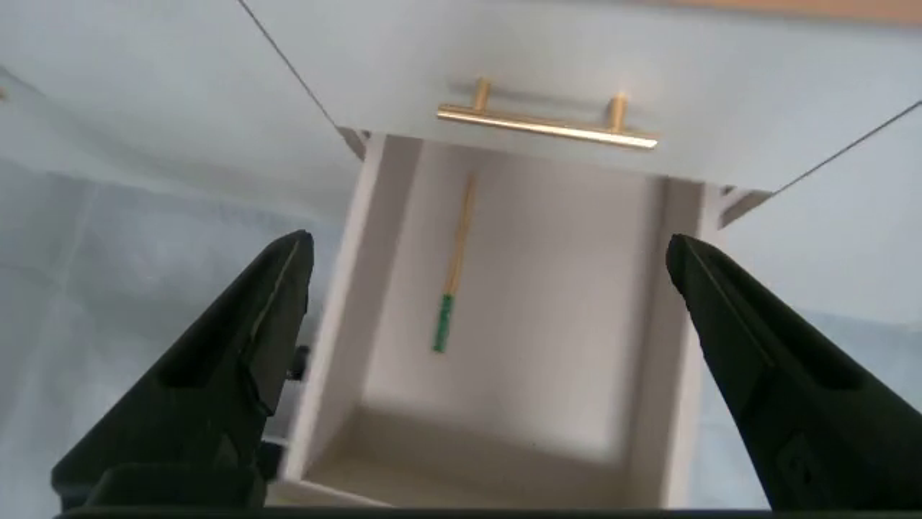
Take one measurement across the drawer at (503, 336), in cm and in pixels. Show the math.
Physical size ≈ 35.3 cm
Opposite edges: (323, 315), (693, 360)
Apparent size = √((693 - 323)² + (360 - 315)²) = 373 px
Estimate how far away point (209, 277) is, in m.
1.022
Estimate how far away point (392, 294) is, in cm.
59.2
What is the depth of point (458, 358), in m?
0.586
